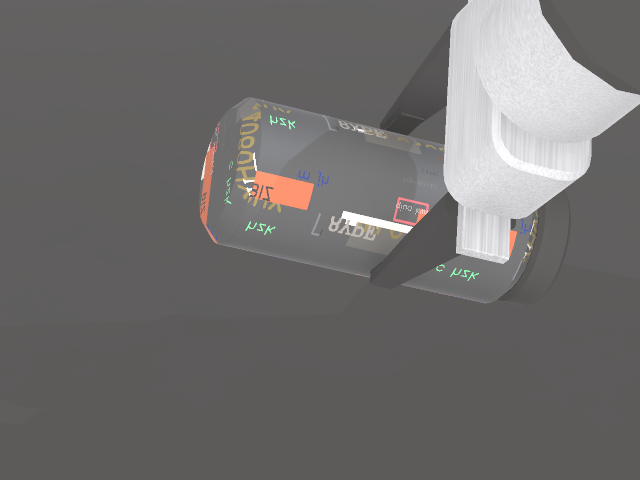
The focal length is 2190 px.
How far away does the jar at [356, 202] sit from the point where this was shot? [centimetres] -> I'd say 87.4 cm.
Is distance camera to point [81, 463] smaller than 200 cm? Yes or no? -> Yes
Give me the direct distance from the jar at [356, 202] to point [198, 351]. [centimetres] -> That's roughly 14.6 cm.
Tell me the distance between point [81, 463] and point [279, 240]. [centimetres] -> Roughly 12.5 cm in a straight line.
